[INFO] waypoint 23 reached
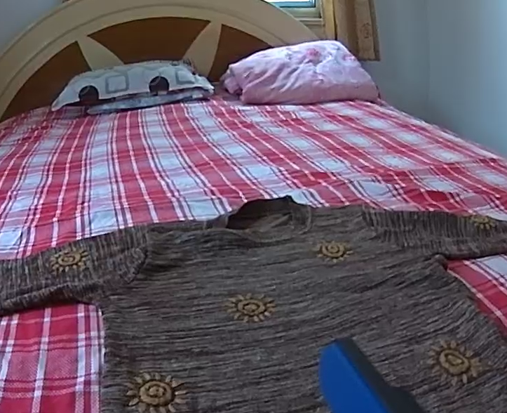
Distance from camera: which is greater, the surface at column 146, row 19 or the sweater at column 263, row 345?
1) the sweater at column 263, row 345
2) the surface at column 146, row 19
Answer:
2) the surface at column 146, row 19
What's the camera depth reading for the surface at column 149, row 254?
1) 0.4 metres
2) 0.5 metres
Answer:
2) 0.5 metres
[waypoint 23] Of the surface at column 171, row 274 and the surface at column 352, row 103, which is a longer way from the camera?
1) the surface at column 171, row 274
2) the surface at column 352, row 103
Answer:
2) the surface at column 352, row 103
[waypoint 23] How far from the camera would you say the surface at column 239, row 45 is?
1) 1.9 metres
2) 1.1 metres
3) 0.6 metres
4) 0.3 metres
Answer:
1) 1.9 metres
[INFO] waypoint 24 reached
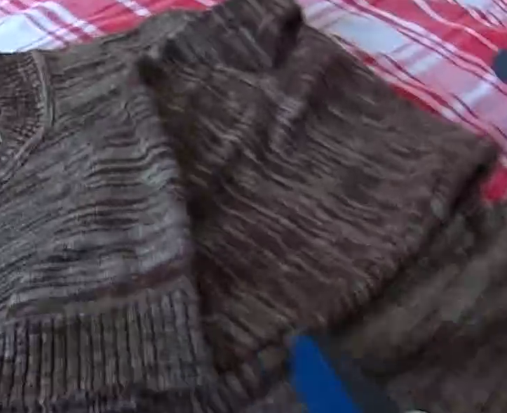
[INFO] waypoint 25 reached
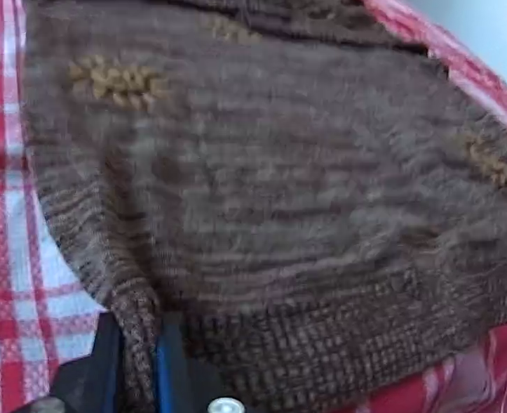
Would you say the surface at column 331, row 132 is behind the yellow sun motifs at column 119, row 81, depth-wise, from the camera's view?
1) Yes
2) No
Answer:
1) Yes
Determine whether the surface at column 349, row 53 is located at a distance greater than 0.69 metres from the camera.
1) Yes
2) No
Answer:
2) No
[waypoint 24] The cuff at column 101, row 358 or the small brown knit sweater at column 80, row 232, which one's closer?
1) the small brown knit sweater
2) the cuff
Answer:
2) the cuff
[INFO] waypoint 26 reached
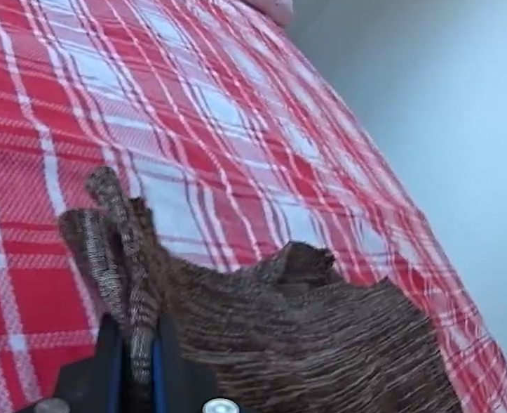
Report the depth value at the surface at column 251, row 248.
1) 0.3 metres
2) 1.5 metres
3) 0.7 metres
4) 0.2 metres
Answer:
1) 0.3 metres
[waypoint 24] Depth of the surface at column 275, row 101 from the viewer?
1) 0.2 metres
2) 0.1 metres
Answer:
1) 0.2 metres
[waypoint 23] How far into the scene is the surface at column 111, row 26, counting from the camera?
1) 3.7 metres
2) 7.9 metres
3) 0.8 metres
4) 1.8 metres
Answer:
4) 1.8 metres
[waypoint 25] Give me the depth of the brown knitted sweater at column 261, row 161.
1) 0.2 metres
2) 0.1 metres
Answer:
1) 0.2 metres
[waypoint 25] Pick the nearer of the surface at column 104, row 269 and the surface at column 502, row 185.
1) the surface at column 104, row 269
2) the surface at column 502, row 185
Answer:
1) the surface at column 104, row 269
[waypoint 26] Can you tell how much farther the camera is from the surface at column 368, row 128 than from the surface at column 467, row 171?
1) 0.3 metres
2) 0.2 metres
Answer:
1) 0.3 metres
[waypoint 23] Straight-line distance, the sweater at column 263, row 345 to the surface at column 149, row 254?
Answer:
0.2 metres.
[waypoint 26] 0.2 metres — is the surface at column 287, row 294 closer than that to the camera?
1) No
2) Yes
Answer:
1) No
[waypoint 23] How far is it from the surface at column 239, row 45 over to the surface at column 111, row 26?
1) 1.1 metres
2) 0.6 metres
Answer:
2) 0.6 metres
